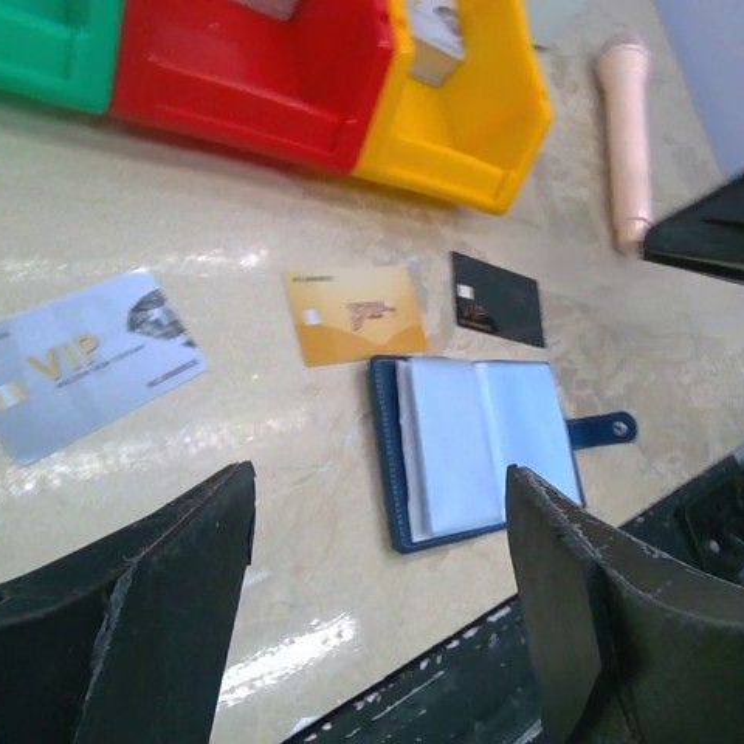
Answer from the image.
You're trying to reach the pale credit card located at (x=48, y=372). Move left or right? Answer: left
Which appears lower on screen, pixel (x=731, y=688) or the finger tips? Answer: pixel (x=731, y=688)
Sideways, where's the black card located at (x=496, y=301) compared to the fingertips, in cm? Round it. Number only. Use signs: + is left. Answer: -7
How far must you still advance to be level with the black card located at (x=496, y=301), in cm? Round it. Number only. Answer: 23
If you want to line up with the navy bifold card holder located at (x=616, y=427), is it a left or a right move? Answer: right
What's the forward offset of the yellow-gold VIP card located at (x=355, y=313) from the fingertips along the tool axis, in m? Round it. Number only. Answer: 0.17
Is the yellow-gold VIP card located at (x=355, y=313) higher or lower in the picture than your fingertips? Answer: higher
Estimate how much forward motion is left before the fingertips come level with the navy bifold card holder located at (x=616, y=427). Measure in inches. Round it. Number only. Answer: 6
